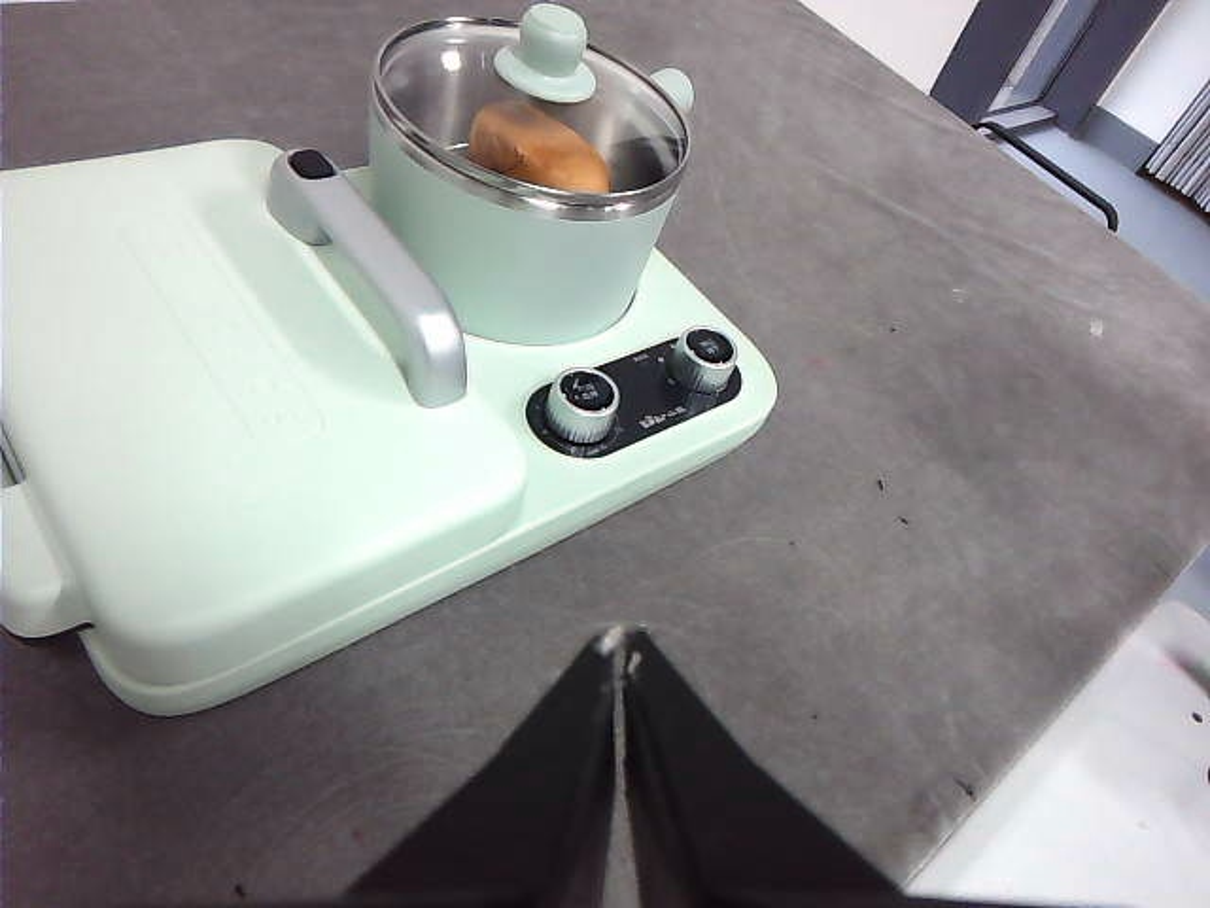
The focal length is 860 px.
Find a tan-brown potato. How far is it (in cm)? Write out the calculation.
Location: (539, 150)
Opposite edges: (471, 121), (610, 175)
Size in pixels = sqrt((610 - 471)^2 + (175 - 121)^2) = 149 px
Physical size: about 7.5 cm
Distance = focal length * physical size / size in pixels = 860 * 7.5 / 149 = 43.3 cm
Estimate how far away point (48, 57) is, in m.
0.578
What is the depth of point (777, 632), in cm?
44.1
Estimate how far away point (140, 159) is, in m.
0.407
